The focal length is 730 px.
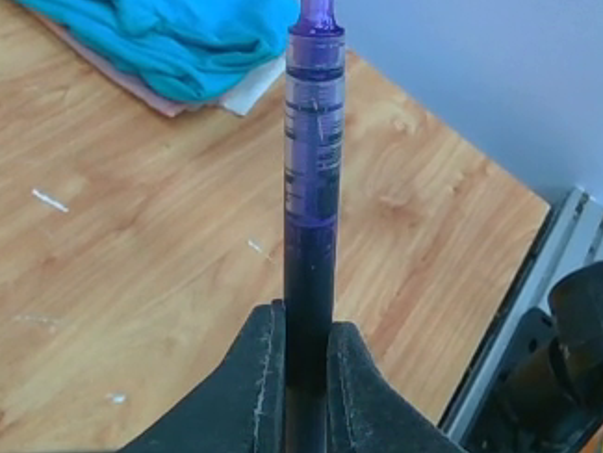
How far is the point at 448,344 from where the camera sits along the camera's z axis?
0.547m

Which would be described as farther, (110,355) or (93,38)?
(93,38)

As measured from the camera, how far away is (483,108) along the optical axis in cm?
77.0

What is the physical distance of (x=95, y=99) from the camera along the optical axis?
550 millimetres

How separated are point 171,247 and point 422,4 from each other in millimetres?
408

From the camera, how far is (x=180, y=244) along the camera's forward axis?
0.500 m

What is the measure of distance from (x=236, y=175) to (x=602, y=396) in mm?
302

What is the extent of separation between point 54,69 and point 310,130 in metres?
0.490

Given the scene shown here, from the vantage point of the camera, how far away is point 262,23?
2.078 feet

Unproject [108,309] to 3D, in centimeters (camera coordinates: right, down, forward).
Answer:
(-11.8, 5.1, 44.5)

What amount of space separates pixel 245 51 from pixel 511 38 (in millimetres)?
288

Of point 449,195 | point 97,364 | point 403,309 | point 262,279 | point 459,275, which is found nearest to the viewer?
point 97,364

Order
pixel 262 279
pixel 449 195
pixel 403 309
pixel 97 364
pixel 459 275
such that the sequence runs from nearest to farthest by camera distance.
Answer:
pixel 97 364, pixel 262 279, pixel 403 309, pixel 459 275, pixel 449 195

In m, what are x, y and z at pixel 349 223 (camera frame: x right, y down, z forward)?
(0.039, -0.002, 0.584)

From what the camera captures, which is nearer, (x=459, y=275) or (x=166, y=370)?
(x=166, y=370)

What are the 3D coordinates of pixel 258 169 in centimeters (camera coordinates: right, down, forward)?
(-3.4, -4.5, 57.8)

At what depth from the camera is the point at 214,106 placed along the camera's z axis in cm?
60.2

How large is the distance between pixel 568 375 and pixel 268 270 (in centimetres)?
21.4

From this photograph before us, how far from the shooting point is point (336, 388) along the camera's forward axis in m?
0.102

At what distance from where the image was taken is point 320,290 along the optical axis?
0.125m

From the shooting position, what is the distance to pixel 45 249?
1.484ft

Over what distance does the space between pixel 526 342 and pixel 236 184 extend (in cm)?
25.9
